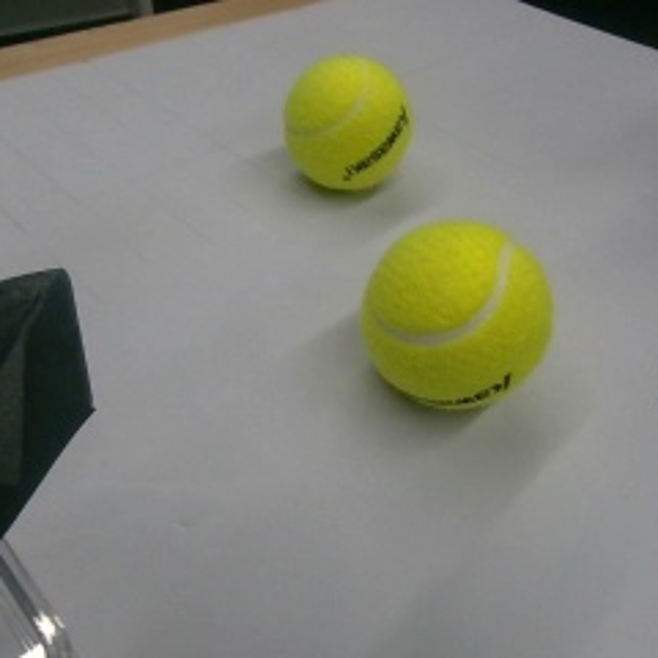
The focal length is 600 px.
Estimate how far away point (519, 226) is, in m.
0.32
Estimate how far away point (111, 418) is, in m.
0.21
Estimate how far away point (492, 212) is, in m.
0.32
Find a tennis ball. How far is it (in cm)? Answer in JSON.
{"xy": [459, 300], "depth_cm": 18.5}
